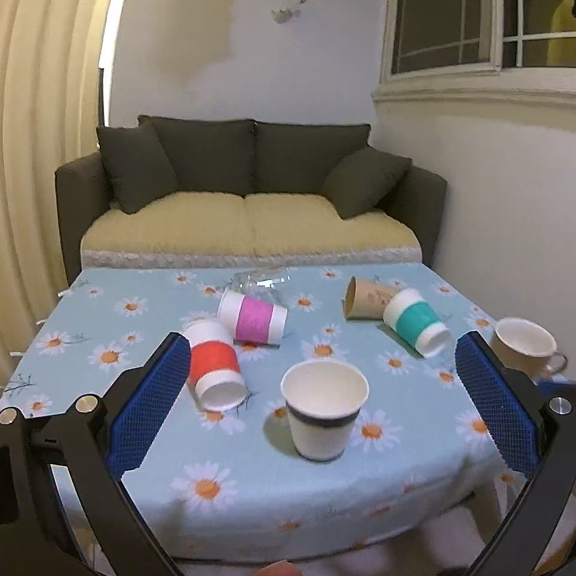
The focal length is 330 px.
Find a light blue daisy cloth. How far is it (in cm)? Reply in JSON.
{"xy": [223, 488], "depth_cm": 22.9}
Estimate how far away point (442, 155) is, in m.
1.138
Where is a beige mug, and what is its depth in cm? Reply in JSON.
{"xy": [511, 338], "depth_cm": 40.5}
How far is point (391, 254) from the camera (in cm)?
108.8
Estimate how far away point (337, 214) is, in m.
1.198
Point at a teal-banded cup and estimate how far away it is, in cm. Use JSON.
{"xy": [407, 314], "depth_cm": 46.3}
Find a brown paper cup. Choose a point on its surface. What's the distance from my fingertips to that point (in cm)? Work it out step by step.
Where the fingertips would meet: at (324, 330), depth ≈ 13.1 cm
Brown paper cup: at (366, 300), depth ≈ 51.1 cm
Ahead = object depth − fingertip depth = 51.1 − 13.1 = 38.0 cm
Right of the fingertips ≈ 6.5 cm
Down from the fingertips ≈ 5.3 cm
Straight-line distance = √(ahead² + right² + down²) = √(38.0² + 6.5² + 5.3²) = 38.9 cm
